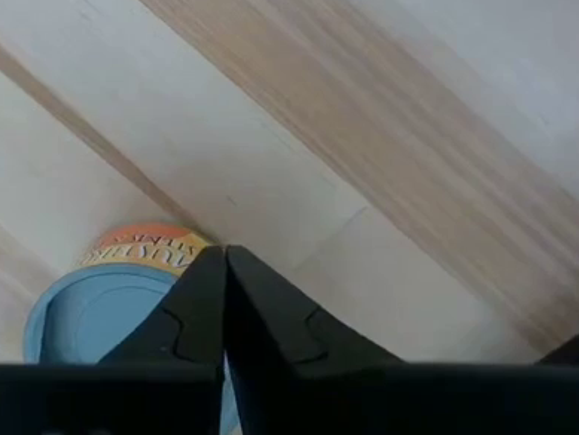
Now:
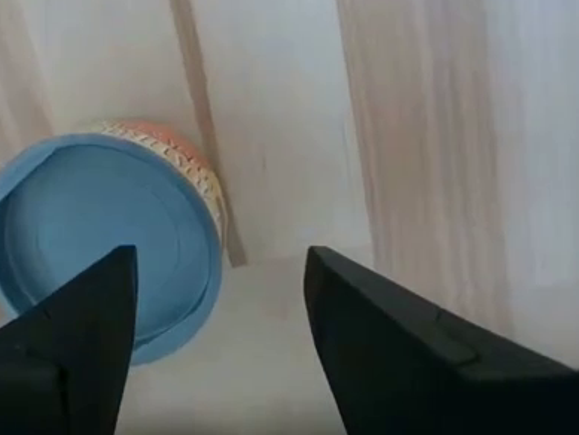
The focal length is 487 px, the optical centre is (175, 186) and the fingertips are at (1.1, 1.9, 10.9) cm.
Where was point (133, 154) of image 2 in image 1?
[102, 273]
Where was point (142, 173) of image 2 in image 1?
[121, 281]
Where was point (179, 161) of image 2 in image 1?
[143, 252]
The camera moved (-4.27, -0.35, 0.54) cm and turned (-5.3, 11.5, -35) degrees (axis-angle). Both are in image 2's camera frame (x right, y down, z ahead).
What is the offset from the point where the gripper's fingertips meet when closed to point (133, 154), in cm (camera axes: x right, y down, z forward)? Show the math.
In image 1: (102, 273)
Lens distortion: small
Corrected for the turn = (102, 273) rotated by (5.3, -11.5, 35) degrees = (-21, 143)
Disparity in x = -21 − 133 = -154 px
Pixels from centre = -21 − 175 = -196 px
Depth = (focal length × move right − pixels from centre × move ahead) ÷ disparity = (487 × (-4.27) − (-196) × 0.54) ÷ (-154) = (-2079.49 − (-105.84)) ÷ (-154) = -1973.65 ÷ (-154) = 12.8 cm
Right of the camera = (x − centre x) × depth ÷ focal length = (133 − 175) × 12.8 ÷ 487 = -1.1 cm
Down from the camera = (y − centre y) × depth ÷ focal length = (154 − 186) × 12.8 ÷ 487 = -0.8 cm
From the fingertips = (right, down, depth) − fingertips = (-1.1, -0.8, 12.8) − (1.1, 1.9, 10.9) = (-2.2, -2.7, 1.9) cm
If I closed now, would that point be between the fingertips? no
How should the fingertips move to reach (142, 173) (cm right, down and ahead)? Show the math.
In image 1: (121, 281)
Lens distortion: small
Corrected for the turn = (121, 281) rotated by (5.3, -11.5, 35) degrees = (-9, 161)
Disparity in x = -9 − 142 = -151 px
Pixels from centre = -9 − 175 = -184 px
Depth = (focal length × move right − pixels from centre × move ahead) ÷ disparity = (487 × (-4.27) − (-184) × 0.54) ÷ (-151) = (-2079.49 − (-99.36)) ÷ (-151) = -1980.13 ÷ (-151) = 13.1 cm
Right of the camera = (x − centre x) × depth ÷ focal length = (142 − 175) × 13.1 ÷ 487 = -0.9 cm
Down from the camera = (y − centre y) × depth ÷ focal length = (173 − 186) × 13.1 ÷ 487 = -0.3 cm
From the fingertips = (right, down, depth) − fingertips = (-0.9, -0.3, 13.1) − (1.1, 1.9, 10.9) = (-2.0, -2.2, 2.2) cm
If I closed now, would that point be between the fingertips? no
